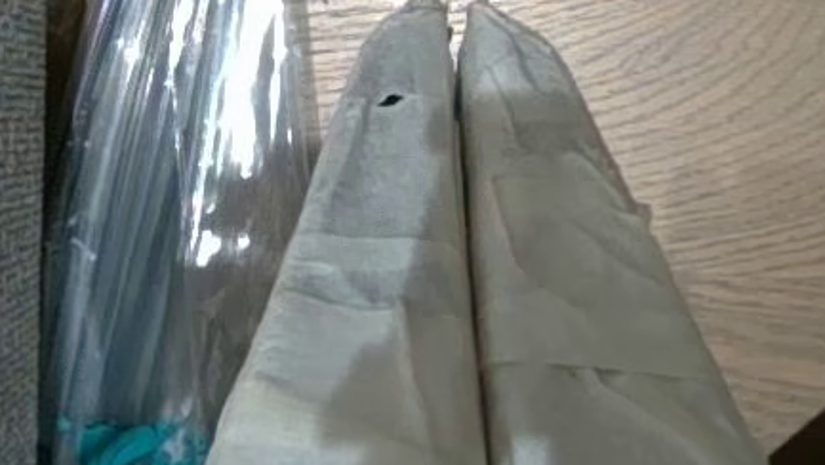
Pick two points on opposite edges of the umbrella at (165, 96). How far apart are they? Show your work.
True size ≈ 10.2 cm
Opposite edges: (77, 80), (304, 122)
Apparent size = √((304 - 77)² + (122 - 80)²) = 231 px
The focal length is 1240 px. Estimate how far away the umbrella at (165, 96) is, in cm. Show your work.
Distance = focal length · true size / apparent size = 1240 · 10.2 / 231 = 54.8 cm
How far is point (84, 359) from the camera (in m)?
0.517
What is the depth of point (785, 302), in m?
0.582
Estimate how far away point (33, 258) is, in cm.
45.6
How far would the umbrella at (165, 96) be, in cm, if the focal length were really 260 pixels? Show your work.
Distance = focal length · true size / apparent size = 260 · 10.2 / 231 = 11.5 cm
